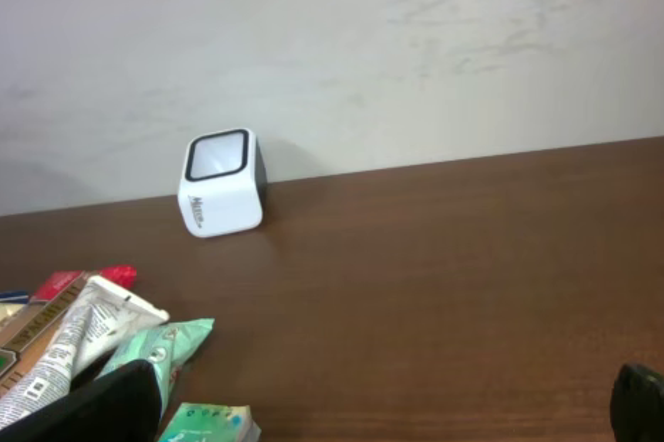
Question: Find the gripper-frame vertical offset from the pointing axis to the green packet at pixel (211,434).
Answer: down: 15.3 cm

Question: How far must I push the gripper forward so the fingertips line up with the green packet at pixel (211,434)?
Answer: 11.6 cm

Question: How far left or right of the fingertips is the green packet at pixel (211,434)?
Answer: left: 10.0 cm

